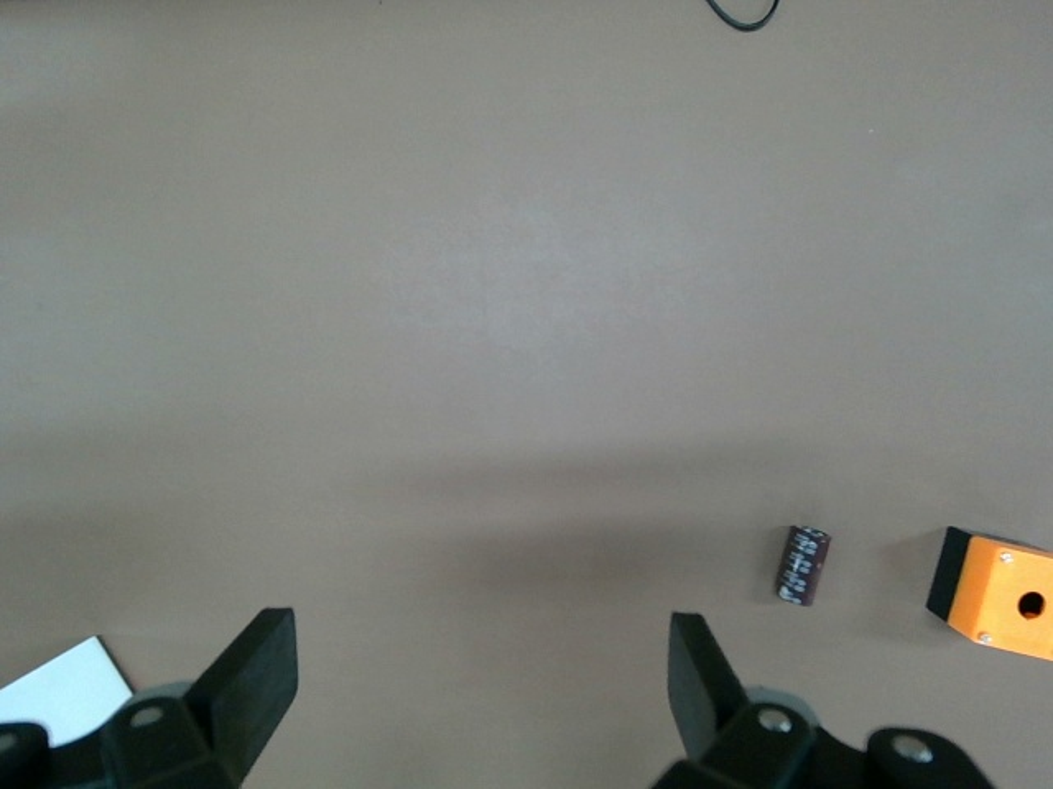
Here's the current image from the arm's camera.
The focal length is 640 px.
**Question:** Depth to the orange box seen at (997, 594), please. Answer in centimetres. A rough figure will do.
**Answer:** 48 cm.

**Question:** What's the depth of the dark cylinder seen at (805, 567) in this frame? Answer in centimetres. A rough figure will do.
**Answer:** 53 cm.

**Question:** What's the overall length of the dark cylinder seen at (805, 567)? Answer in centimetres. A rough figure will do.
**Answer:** 6 cm.

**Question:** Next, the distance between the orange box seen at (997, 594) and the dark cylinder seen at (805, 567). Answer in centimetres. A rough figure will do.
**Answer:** 14 cm.

